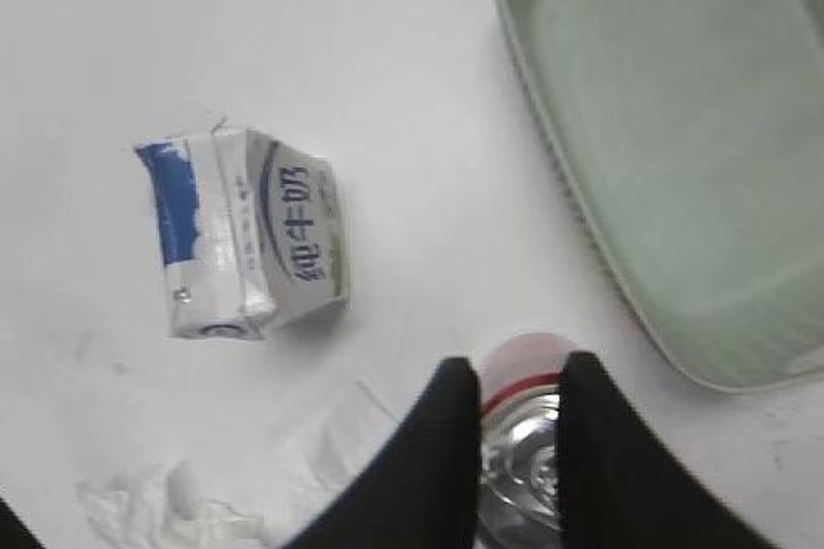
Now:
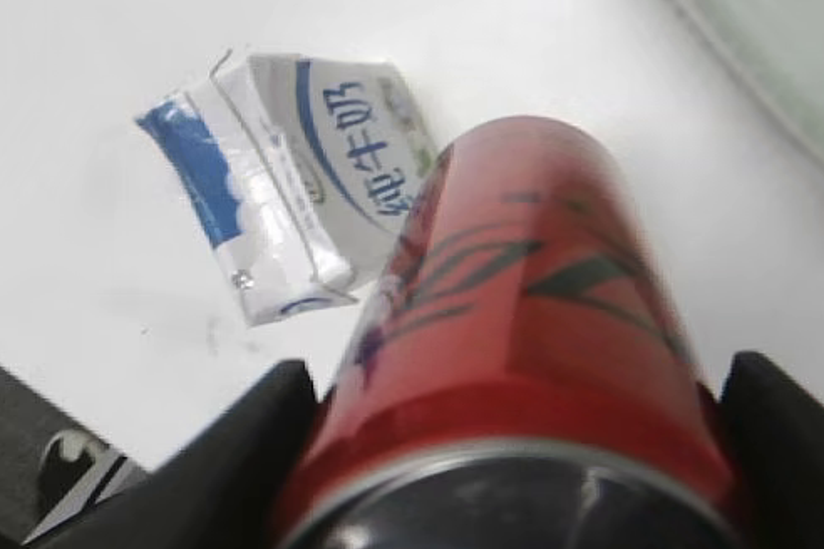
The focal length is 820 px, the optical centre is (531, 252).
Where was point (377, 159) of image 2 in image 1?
[304, 233]
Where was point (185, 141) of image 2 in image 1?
[171, 175]
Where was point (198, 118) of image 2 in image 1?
[188, 161]
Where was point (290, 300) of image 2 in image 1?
[214, 322]
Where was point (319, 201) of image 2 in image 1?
[261, 251]
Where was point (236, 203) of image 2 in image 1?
[197, 234]
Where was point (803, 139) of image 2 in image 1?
[631, 309]
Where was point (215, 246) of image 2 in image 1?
[167, 263]
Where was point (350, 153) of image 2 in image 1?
[287, 221]
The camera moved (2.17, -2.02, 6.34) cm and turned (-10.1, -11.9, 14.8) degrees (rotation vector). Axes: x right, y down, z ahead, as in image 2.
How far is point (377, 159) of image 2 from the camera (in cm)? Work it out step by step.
Match in image 1: (304, 233)
Lens distortion: small
With the camera's turn undone = (304, 233) rotated by (10.1, 11.9, -14.8) degrees = (461, 127)
Parallax in x = 461 - 377 = 84 px
Pixels from centre = 461 - 531 = -70 px
Depth = (focal length * move right - pixels from centre * move ahead) / parallax = (820 * 2.17 - (-70) * 6.34) / 84 = (1779.4 - (-443.8)) / 84 = 2223.2 / 84 = 26.5 cm
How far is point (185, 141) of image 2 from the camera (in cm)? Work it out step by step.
Match in image 1: (171, 175)
Lens distortion: small
With the camera's turn undone = (171, 175) rotated by (10.1, 11.9, -14.8) degrees = (327, 107)
Parallax in x = 327 - 185 = 142 px
Pixels from centre = 327 - 531 = -204 px
Depth = (focal length * move right - pixels from centre * move ahead) / parallax = (820 * 2.17 - (-204) * 6.34) / 142 = (1779.4 - (-1293.36)) / 142 = 3072.76 / 142 = 21.6 cm
